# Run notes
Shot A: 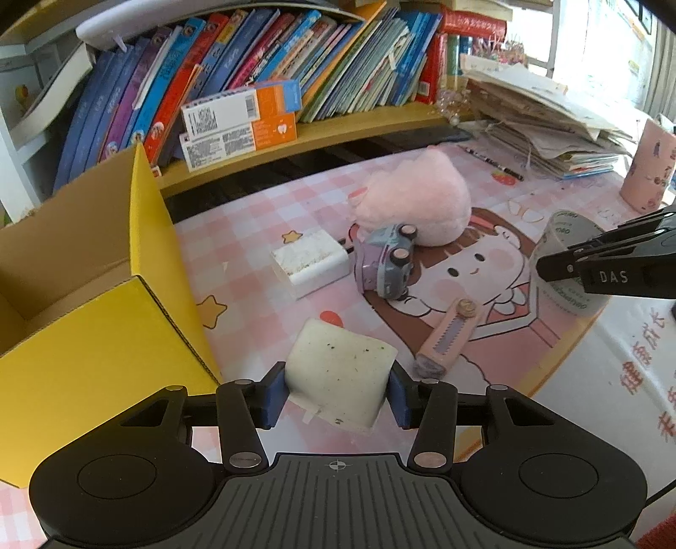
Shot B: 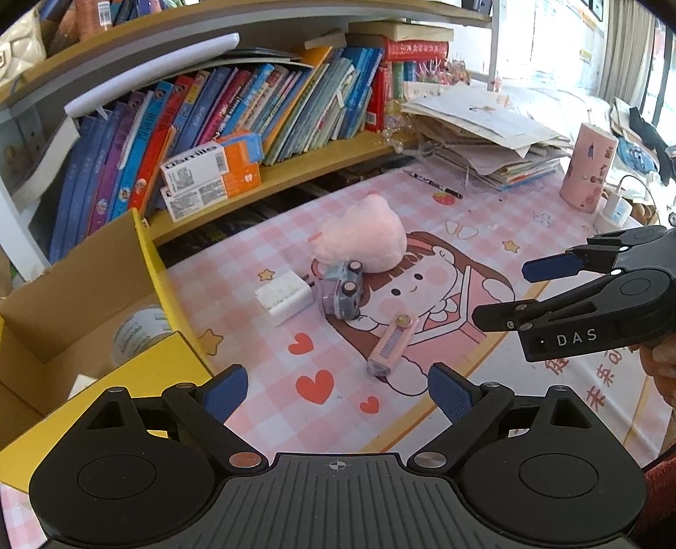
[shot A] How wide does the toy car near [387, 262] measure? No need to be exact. Around 44 mm across.
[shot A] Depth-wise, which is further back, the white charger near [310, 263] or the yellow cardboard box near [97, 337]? That would be the white charger.
